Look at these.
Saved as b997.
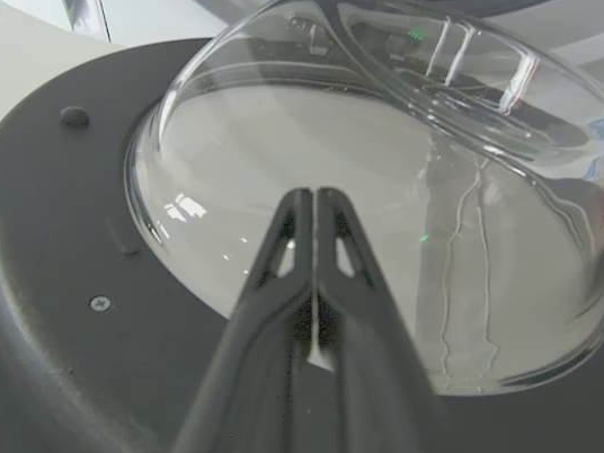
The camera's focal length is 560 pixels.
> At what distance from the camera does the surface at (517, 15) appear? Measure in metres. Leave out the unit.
0.475
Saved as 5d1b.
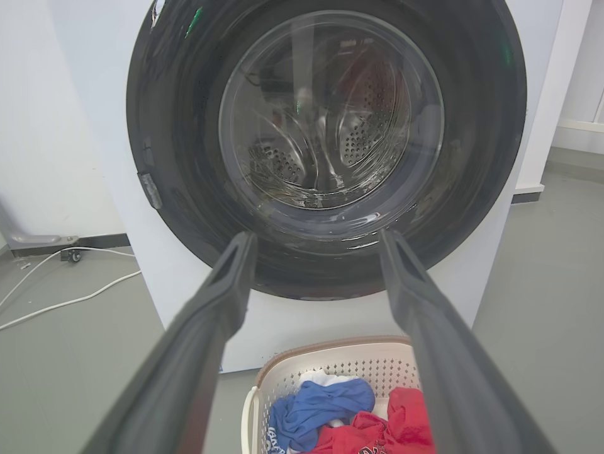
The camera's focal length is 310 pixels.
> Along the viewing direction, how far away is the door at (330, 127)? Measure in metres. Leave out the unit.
0.450
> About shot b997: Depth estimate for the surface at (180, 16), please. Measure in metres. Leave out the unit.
0.527
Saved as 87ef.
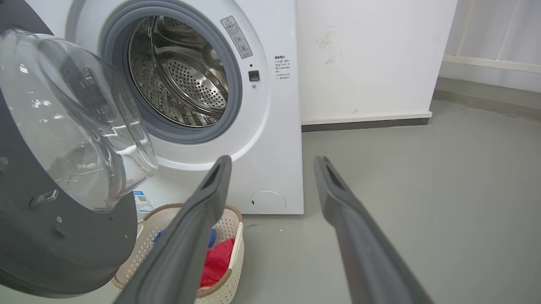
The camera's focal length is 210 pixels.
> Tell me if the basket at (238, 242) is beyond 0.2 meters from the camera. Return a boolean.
True
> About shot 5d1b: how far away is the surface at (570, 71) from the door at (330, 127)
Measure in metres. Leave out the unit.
1.111
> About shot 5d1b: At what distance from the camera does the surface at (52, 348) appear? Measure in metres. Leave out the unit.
0.783
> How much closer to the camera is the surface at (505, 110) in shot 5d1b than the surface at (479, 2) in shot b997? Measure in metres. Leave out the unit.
0.107
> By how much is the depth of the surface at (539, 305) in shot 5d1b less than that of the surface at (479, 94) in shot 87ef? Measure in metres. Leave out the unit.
0.473
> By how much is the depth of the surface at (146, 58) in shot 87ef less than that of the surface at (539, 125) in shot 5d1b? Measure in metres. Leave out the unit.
0.264
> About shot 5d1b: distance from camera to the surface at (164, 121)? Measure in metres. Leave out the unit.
0.366
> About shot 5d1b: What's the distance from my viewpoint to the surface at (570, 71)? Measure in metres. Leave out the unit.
0.960
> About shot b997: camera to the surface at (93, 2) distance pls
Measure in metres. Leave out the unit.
0.520
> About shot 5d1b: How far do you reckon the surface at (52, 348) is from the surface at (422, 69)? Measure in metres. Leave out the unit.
0.987
